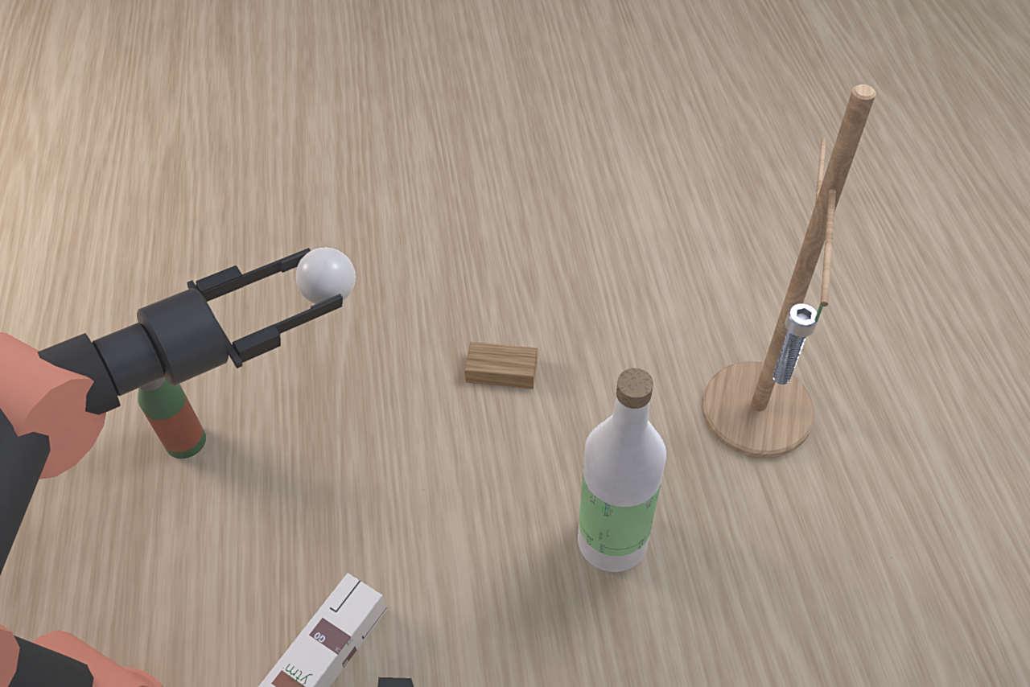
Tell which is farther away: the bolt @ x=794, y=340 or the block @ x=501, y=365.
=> The block.
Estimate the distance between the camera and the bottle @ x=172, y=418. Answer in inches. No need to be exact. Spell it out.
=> Forty-two inches.
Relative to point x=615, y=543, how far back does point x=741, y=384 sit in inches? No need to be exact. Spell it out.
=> Seven inches.
